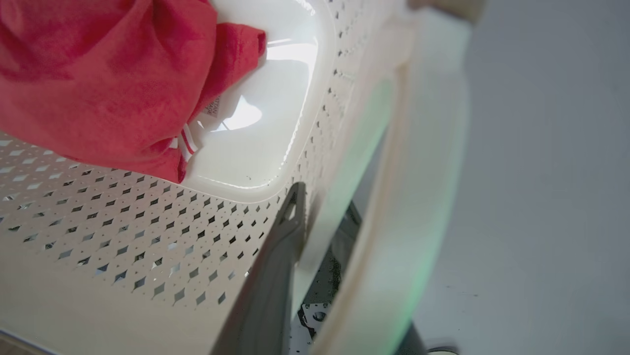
Checking: how far is the spot at [239, 89] from my camera right now, in mm? Number only. 225
What is the depth value of the spot at [197, 156], in mm? Number only. 249
At what distance from the camera does the spot at [200, 159] appear, in mm? Number only. 250
How much distance lies between the spot at [239, 89] and the spot at [200, 159], point to point, in mm? Number only. 82
